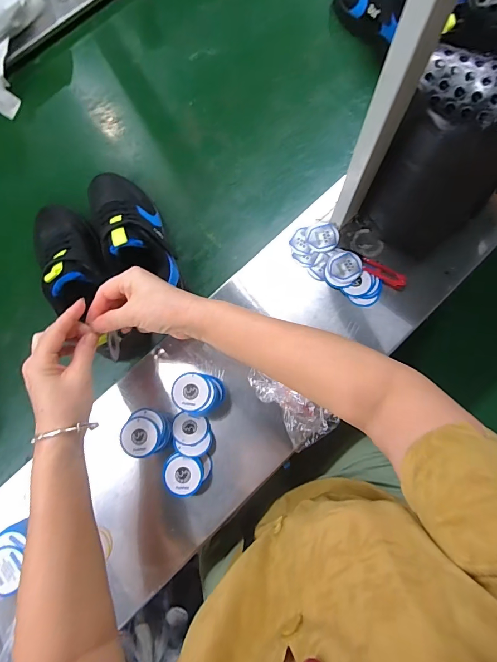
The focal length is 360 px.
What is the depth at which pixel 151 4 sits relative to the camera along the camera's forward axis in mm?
675

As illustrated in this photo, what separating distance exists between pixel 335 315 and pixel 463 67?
417 mm

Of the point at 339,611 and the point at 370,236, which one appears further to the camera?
the point at 370,236

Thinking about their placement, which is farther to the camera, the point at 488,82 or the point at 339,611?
the point at 488,82

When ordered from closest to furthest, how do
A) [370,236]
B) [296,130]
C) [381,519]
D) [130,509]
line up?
1. [381,519]
2. [130,509]
3. [370,236]
4. [296,130]

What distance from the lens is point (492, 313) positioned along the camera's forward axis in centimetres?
137.8

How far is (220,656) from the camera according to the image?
0.854 feet

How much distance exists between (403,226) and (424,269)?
7.4 centimetres

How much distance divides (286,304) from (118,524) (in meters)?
0.483

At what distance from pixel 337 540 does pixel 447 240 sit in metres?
0.442

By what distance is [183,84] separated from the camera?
2.101 feet

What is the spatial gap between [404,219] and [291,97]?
32.1 cm

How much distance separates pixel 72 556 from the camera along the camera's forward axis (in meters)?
0.328

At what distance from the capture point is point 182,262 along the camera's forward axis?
1.847ft

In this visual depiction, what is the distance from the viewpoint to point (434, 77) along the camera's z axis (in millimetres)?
358

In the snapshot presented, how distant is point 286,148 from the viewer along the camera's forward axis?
0.619 metres

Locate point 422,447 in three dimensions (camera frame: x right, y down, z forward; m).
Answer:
(0.125, 0.084, 0.259)

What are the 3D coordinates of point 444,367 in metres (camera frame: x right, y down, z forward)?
(0.790, 0.150, 1.451)

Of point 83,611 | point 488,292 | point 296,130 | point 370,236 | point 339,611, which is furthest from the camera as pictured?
point 488,292

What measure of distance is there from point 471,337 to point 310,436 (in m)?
1.246

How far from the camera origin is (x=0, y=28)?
0.589 meters

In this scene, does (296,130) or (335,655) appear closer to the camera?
(335,655)

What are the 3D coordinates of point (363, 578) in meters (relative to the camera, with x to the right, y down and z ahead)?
(0.077, 0.165, 0.239)
